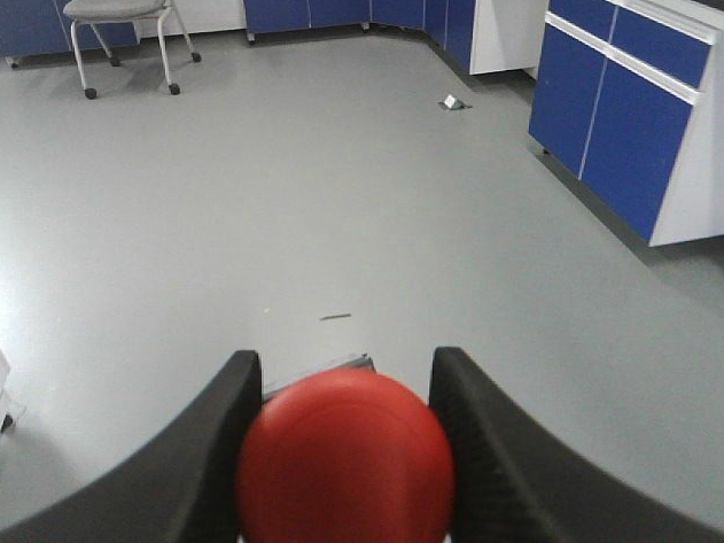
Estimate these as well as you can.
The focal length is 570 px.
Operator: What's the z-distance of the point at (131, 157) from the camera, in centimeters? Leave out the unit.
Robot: 236.5
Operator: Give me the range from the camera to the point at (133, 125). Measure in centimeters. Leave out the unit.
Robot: 262.2
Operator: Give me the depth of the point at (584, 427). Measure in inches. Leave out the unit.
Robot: 51.1
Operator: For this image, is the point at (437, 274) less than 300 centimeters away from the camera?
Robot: Yes
